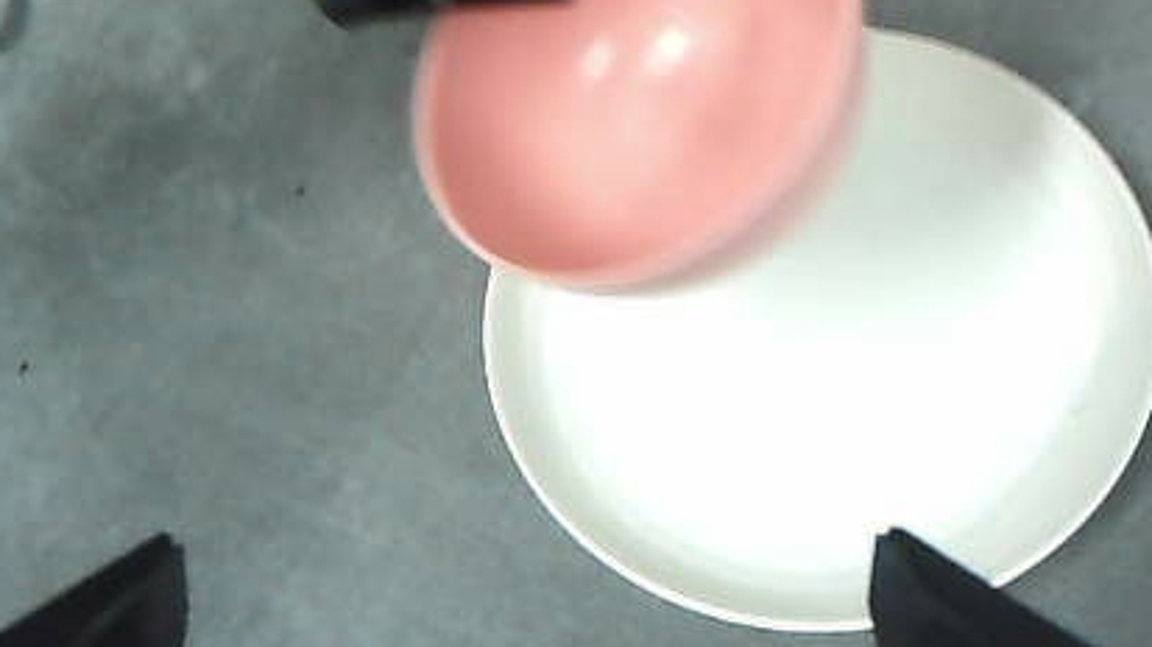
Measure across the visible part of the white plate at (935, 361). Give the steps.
Real span ~ 19.7 cm
Edges: (577, 536), (1128, 186)
Span in the image = sqrt((1128 - 577)**2 + (536 - 186)**2) = 653 px
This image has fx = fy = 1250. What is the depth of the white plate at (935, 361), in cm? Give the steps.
Distance = focal length * real span / span in the image = 1250 * 19.7 / 653 = 37.7 cm
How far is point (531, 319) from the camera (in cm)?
41.8
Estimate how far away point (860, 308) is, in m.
0.402
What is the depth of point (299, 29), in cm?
52.1
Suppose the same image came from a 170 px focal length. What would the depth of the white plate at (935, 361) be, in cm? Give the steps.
Distance = focal length * real span / span in the image = 170 * 19.7 / 653 = 5.1 cm
